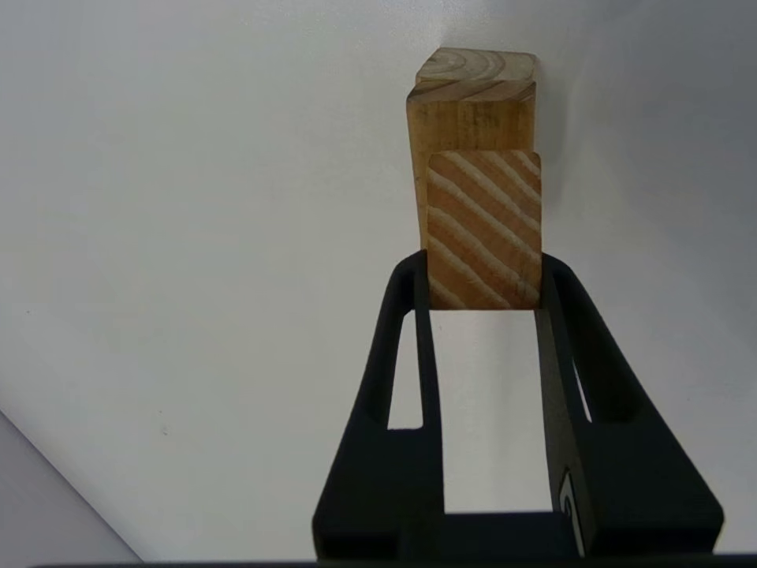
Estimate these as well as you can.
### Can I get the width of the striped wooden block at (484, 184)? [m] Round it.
0.02

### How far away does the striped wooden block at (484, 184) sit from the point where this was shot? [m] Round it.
0.10

